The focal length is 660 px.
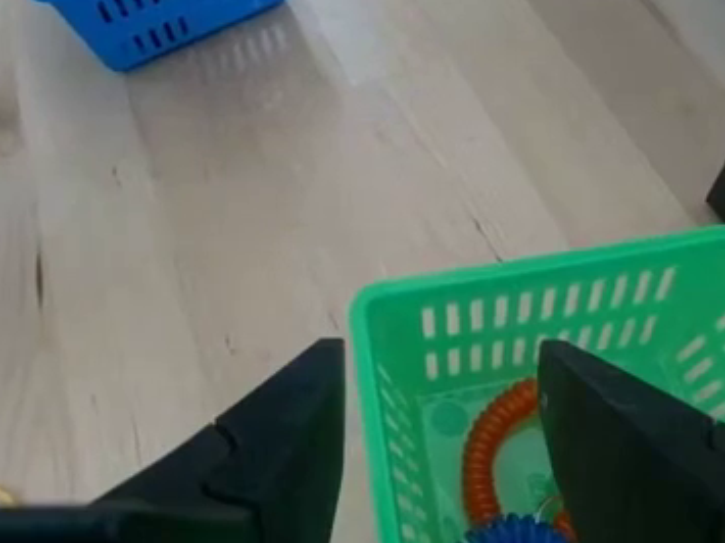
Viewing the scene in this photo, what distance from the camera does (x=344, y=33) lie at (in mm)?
307

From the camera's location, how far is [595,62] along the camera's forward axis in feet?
0.935

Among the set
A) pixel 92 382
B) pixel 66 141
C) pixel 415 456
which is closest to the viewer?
pixel 415 456

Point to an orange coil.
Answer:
(503, 433)

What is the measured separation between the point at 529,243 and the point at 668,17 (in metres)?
0.138

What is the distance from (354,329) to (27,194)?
0.180 meters

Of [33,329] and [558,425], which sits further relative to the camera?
[33,329]

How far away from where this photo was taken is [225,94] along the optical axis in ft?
0.971

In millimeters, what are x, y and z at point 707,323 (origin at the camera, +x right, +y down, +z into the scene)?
(103, 15, 194)

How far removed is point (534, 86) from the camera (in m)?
0.282

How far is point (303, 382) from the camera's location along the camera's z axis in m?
0.086

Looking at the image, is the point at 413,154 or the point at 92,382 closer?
the point at 92,382

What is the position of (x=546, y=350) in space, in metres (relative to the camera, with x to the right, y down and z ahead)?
(0.029, 0.012, 0.103)

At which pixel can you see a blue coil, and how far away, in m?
[515,539], 0.175 m

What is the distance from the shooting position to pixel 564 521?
0.190 m

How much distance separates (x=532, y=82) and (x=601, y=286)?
12.9 cm

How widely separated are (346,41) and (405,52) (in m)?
0.028

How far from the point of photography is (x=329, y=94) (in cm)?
29.1

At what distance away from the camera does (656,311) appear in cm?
20.1
